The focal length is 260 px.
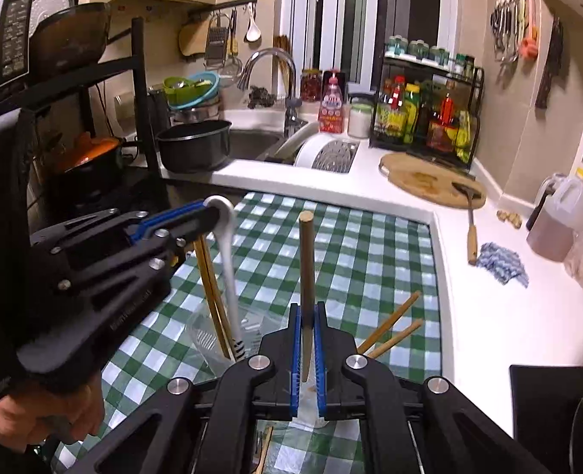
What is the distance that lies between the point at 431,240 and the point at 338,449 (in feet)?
1.594

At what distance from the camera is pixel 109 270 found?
0.099m

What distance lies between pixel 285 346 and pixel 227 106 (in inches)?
51.76

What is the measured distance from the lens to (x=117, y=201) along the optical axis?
62.6 cm

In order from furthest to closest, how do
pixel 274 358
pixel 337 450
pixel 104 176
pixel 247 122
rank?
pixel 247 122
pixel 104 176
pixel 337 450
pixel 274 358

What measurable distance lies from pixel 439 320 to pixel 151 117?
1023mm

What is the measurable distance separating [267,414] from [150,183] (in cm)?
86.1

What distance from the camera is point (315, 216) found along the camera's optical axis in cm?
62.1

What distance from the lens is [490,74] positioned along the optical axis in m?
0.600

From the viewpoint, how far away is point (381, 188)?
644mm

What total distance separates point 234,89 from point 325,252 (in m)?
1.003

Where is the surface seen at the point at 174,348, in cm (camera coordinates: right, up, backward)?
(-18.0, -16.6, -34.4)

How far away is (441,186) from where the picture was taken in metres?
0.638

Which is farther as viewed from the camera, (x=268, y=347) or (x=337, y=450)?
(x=337, y=450)

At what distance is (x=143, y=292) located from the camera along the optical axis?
0.315 ft

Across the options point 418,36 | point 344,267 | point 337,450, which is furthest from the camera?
point 418,36

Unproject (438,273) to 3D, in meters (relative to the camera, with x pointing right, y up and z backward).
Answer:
(0.277, -0.067, -0.439)

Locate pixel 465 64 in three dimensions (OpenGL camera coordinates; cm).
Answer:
(62.3, 64.9, -64.7)

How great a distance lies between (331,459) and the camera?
0.737 ft

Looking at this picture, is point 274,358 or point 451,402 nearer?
point 451,402

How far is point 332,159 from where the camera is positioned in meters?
0.764

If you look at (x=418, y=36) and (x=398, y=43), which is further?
(x=418, y=36)

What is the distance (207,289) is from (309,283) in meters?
0.139
